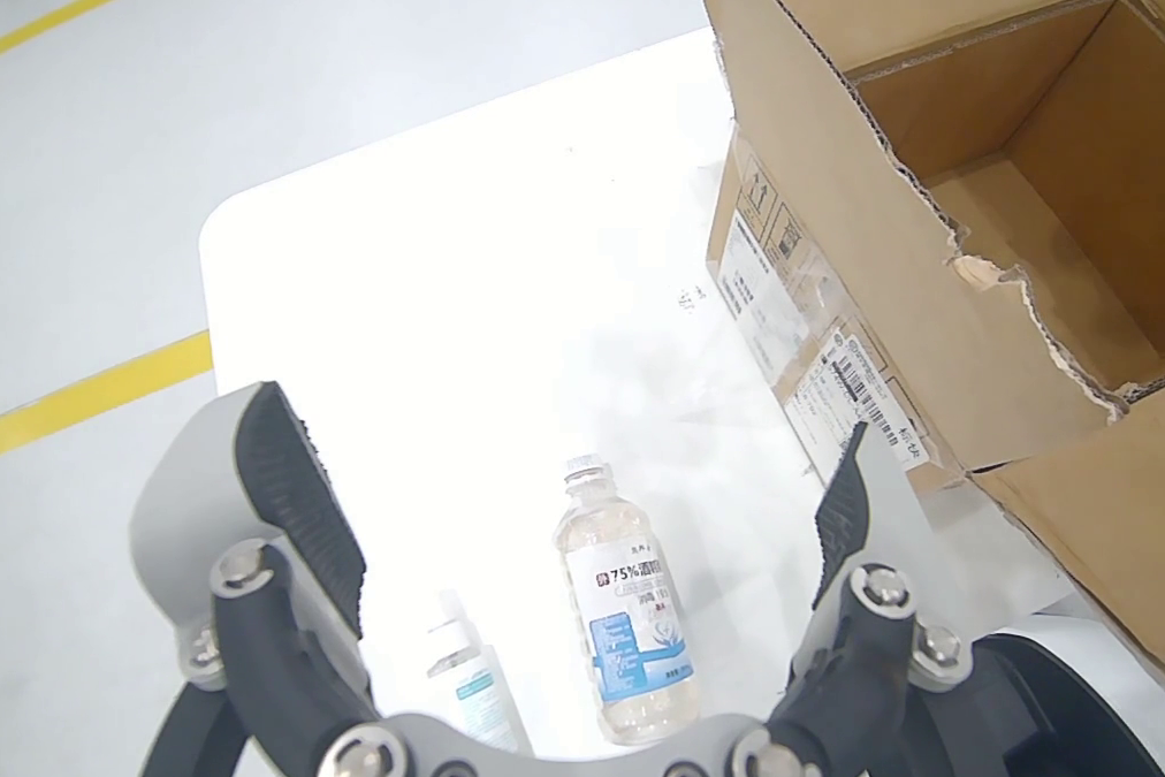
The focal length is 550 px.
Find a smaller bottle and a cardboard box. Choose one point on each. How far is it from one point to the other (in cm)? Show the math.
Smaller bottle: pixel (476, 701), depth ~ 35.0 cm
Cardboard box: pixel (1013, 174), depth ~ 46.4 cm
Offset across the image ~ 59.8 cm
Depth offset = 46.4 - 35.0 = 11.4 cm
Distance = sqrt(offset across the image**2 + depth offset**2) = sqrt(59.8**2 + 11.4**2) = 60.9 cm
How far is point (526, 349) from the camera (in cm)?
46.2
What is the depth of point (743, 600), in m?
0.388
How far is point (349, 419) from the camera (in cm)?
45.3
